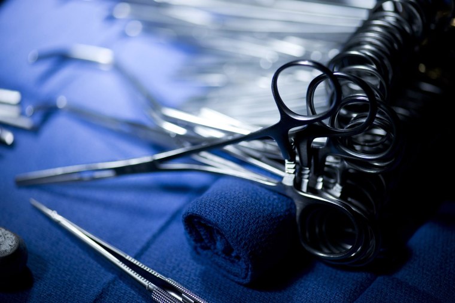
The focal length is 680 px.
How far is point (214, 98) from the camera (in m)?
0.437
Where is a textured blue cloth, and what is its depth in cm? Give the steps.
Pixel: (241, 228)
Endpoints: (182, 219), (297, 239)
Apparent span = sqrt((297 - 182)**2 + (239 - 219)**2) = 117 px
Actual span ~ 5.5 cm
Distance = focal length * actual span / apparent span = 680 * 5.5 / 117 = 32.0 cm
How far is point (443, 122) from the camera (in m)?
0.375
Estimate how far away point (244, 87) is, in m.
0.441
